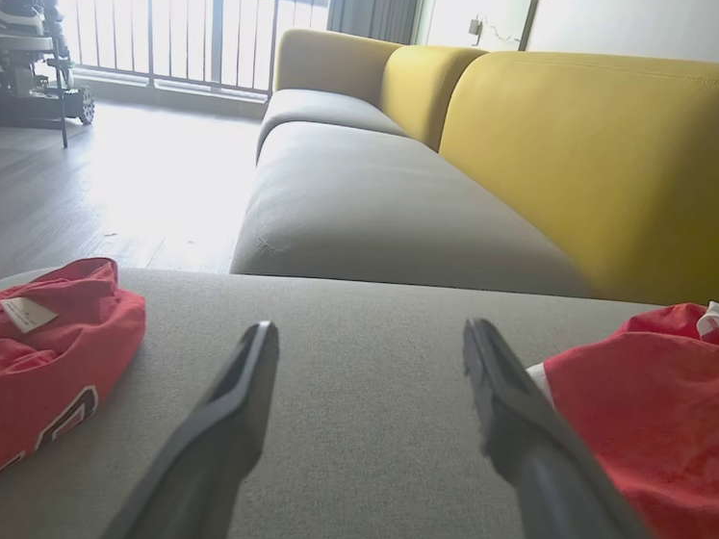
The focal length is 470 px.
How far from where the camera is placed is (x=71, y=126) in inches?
90.53

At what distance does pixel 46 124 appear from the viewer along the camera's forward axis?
219.7cm

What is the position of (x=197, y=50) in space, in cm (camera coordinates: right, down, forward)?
(-108.5, -146.7, 309.6)

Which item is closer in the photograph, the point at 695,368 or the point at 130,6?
the point at 695,368

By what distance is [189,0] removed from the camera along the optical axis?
9.706 ft

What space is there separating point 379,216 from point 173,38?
117.14 inches

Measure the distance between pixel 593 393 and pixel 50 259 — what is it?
4.154ft

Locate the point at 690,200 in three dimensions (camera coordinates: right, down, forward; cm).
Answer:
(47.4, -9.9, 65.8)

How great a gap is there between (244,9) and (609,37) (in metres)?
2.543

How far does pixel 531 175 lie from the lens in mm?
982

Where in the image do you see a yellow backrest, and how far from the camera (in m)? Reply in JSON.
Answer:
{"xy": [647, 158], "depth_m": 0.691}

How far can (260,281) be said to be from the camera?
468 mm

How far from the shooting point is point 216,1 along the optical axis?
9.775 feet

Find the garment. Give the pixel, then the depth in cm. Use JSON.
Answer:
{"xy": [676, 428], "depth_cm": 27.5}

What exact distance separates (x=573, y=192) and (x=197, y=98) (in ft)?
9.474

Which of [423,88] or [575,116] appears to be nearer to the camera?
[575,116]

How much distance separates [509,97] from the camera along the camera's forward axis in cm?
111.8

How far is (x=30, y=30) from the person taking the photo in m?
2.069

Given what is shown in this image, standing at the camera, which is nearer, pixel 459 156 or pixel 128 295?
pixel 128 295
